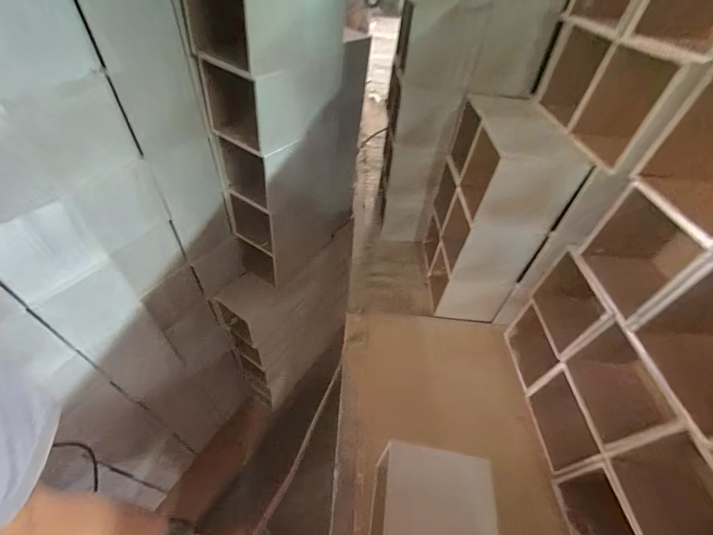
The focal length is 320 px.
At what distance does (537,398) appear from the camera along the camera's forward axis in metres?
0.512

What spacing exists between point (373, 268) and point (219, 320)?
0.375 m

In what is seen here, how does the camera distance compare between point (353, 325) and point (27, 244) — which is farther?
point (353, 325)

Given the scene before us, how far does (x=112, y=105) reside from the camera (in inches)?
16.54

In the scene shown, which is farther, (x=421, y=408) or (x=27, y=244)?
(x=421, y=408)

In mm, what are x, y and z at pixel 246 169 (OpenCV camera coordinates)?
(-191, -170, 560)

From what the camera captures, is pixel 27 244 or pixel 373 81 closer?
pixel 27 244

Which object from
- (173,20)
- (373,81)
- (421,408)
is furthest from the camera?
(373,81)

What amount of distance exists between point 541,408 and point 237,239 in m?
0.639

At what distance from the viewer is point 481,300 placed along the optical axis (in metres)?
0.579

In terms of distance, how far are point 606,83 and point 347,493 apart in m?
0.612

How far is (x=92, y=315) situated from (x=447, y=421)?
1.917ft

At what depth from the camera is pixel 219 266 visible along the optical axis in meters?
0.692

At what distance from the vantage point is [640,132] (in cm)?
33.4

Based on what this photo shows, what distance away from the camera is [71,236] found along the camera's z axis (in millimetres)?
424

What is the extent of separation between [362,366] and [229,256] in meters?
0.374

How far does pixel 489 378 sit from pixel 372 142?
2.904 ft

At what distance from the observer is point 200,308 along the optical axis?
2.363ft

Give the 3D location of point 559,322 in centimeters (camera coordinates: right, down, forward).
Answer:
(32.6, 8.8, 51.9)

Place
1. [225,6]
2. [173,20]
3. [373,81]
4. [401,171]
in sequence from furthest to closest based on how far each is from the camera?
[373,81], [401,171], [173,20], [225,6]

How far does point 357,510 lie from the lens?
1.329 ft

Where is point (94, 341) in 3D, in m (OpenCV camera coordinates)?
(-0.420, 0.118, 0.519)

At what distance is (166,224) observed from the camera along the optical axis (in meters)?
0.553
